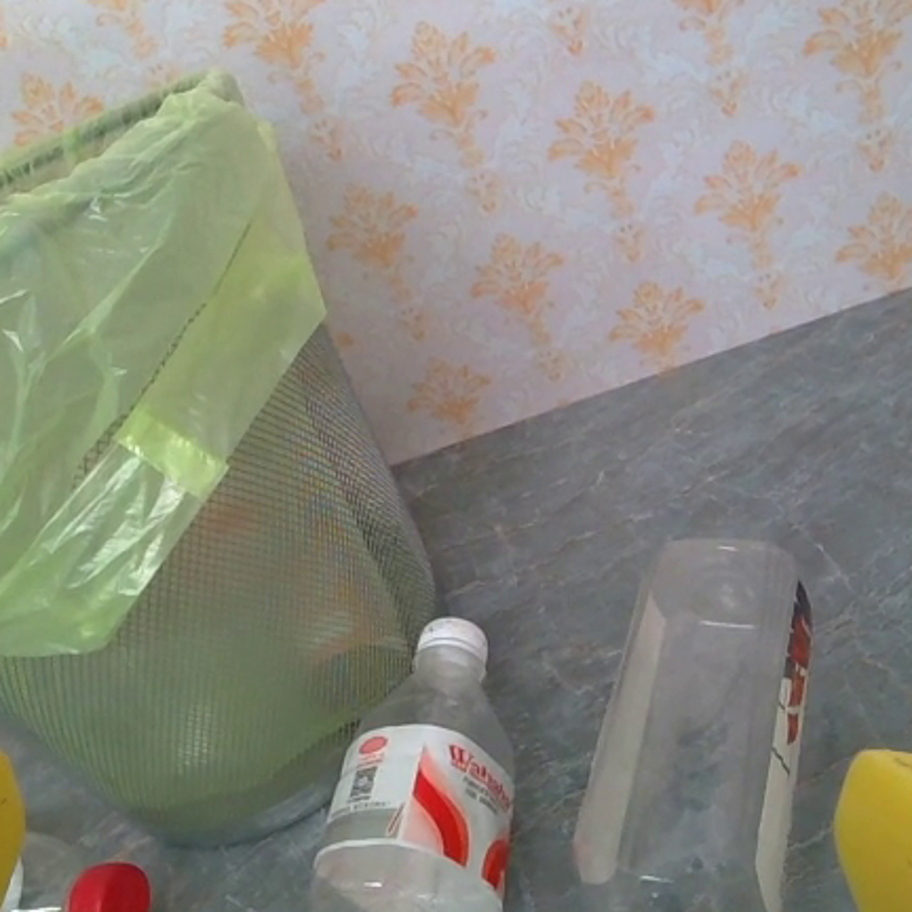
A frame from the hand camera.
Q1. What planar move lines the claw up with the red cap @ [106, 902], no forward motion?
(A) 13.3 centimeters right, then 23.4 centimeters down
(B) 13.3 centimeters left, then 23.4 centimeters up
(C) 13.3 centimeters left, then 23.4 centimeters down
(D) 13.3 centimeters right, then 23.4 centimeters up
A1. (C)

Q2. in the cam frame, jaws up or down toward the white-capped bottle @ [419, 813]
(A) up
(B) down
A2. (B)

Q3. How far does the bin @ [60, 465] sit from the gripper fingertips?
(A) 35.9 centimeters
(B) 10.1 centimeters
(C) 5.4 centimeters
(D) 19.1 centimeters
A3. (D)

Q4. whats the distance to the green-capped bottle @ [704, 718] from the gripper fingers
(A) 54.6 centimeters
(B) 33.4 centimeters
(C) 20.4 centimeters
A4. (C)

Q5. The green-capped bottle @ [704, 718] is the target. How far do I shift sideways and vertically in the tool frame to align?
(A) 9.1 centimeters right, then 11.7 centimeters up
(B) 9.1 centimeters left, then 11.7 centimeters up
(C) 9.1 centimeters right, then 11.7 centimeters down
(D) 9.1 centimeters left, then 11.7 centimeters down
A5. (C)

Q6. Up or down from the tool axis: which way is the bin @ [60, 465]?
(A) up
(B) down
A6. (B)

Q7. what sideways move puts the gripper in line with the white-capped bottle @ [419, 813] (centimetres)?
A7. 0.3 centimeters left

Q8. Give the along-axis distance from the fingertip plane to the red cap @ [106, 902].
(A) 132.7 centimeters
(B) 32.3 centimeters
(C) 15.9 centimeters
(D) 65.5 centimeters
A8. (C)

